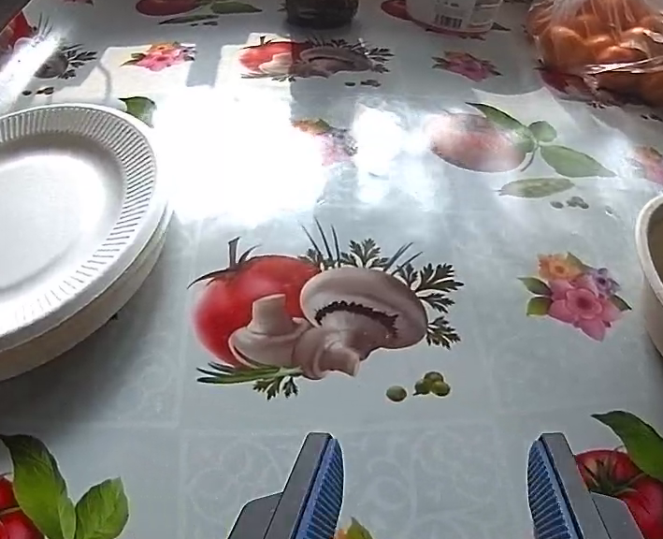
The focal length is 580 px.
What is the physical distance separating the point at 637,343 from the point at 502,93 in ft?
0.796

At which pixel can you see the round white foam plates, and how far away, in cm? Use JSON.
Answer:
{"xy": [13, 246], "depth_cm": 25.2}

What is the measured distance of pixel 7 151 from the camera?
0.974 ft

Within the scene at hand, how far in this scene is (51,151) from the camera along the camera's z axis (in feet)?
0.982

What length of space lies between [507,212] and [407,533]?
192 millimetres

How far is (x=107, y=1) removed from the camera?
1.654 feet

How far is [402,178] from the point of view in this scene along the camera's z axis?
1.063ft

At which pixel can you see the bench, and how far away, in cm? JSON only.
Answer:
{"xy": [434, 198], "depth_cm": 31.4}

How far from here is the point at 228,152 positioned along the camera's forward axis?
1.090 feet

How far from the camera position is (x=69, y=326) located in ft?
0.705

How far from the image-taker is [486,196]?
31.9cm

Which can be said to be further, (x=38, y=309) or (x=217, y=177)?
(x=217, y=177)

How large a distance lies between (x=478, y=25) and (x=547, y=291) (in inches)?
13.20

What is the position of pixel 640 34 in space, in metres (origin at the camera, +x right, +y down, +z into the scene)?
(0.266, -0.217, 0.429)

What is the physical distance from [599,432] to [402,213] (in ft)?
0.495

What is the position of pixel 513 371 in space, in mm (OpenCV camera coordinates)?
(77, 44, 233)

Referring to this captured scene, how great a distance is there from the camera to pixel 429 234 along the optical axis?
11.50 inches

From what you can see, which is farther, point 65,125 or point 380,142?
point 380,142

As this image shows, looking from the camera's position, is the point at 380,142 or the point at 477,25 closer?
the point at 380,142
